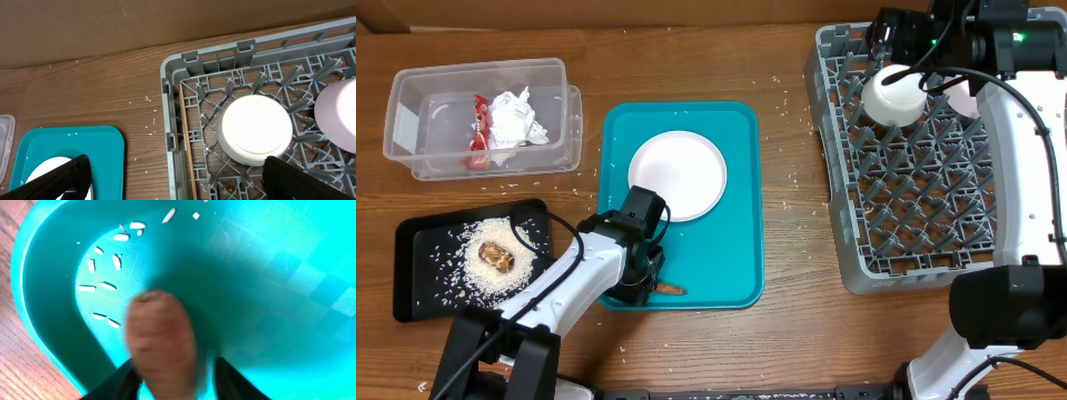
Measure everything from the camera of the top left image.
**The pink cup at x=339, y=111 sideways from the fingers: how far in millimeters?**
right 224 mm

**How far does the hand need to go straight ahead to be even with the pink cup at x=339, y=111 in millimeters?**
about 147 mm

